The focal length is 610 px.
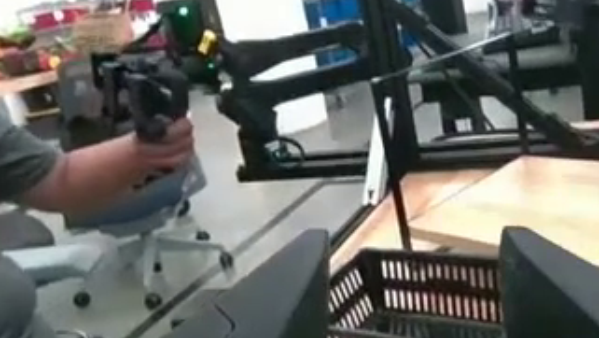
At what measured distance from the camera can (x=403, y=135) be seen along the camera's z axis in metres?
0.804

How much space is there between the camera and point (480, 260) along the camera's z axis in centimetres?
44.6

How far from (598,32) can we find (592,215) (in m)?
0.188

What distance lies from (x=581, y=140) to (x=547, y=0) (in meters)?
0.232

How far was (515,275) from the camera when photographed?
9.2cm

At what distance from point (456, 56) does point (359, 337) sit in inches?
18.66

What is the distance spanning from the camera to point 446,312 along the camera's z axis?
46.9 centimetres

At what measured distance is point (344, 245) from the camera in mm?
680

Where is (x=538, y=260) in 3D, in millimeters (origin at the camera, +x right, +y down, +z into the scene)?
(35, 13, 86)

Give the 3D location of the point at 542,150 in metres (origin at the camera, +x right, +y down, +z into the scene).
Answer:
(0.317, -0.024, 0.759)

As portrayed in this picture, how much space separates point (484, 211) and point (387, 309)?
126 millimetres

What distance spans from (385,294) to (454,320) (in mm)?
62

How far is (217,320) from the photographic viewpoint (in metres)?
0.071

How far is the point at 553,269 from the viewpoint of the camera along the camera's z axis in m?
0.082

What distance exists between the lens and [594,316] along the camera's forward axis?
0.225 feet

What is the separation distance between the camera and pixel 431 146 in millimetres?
866

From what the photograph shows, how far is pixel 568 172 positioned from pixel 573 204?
0.076 meters

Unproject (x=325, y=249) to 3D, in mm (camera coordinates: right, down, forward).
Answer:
(4, 13, 95)
